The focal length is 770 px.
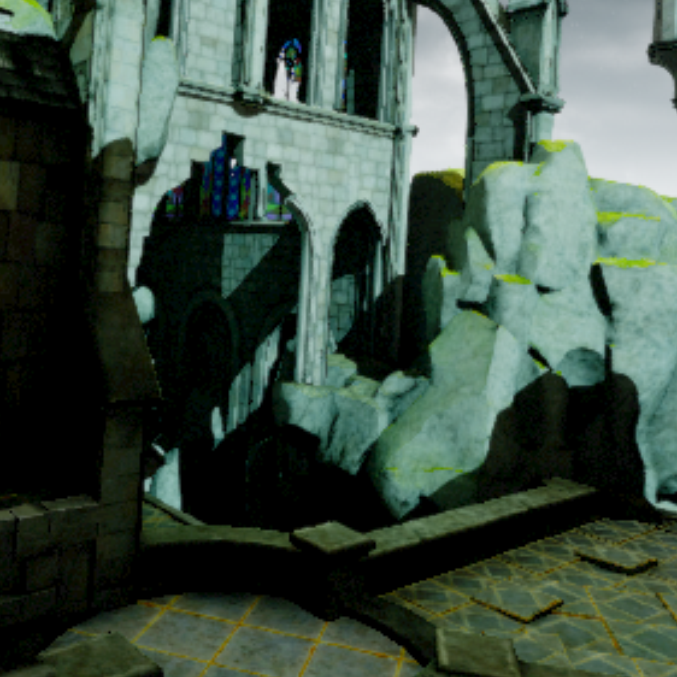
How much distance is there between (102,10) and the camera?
11.0 metres

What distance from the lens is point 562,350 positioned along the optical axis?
18494 millimetres

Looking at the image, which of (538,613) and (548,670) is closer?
(548,670)

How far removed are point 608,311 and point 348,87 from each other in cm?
1065

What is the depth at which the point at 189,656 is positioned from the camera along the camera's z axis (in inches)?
417

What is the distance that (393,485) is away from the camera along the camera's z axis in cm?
1819

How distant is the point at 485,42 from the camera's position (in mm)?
19884

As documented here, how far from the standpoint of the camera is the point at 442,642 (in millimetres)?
9742

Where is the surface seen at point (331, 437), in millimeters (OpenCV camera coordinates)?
(-288, 2383, 20377)

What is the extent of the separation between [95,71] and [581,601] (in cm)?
1134

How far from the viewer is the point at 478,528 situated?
573 inches

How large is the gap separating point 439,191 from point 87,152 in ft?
44.9

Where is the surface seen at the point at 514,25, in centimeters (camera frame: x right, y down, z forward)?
(453, -820, 1959)

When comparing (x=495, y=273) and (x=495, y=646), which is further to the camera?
(x=495, y=273)

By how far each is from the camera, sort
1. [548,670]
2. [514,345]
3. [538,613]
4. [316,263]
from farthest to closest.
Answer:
[316,263]
[514,345]
[538,613]
[548,670]

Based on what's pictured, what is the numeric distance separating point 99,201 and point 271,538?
5.96 m

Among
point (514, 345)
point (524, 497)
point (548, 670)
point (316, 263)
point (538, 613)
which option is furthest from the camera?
point (316, 263)

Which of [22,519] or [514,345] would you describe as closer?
[22,519]

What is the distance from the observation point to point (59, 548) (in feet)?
35.1

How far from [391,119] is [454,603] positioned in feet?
46.3

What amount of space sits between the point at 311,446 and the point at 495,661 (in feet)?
40.4

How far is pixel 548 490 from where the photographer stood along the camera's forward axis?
17.1 metres

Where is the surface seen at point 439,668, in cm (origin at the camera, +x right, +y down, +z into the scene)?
(103, 349, 918)
